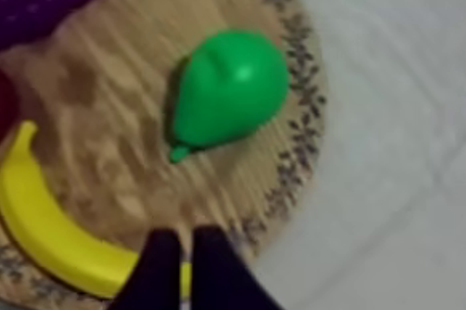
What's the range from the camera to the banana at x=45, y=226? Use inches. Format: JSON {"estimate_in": 14.1}
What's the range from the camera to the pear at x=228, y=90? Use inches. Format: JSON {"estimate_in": 15.2}
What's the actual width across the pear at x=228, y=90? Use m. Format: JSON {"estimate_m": 0.078}
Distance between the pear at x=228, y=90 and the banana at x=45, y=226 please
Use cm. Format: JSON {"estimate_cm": 13.9}
